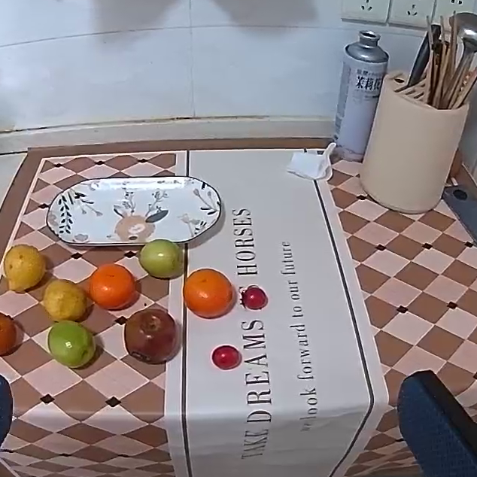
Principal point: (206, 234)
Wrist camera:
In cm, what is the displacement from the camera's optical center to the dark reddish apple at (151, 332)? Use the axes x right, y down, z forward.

[-6.1, 10.6, 52.8]

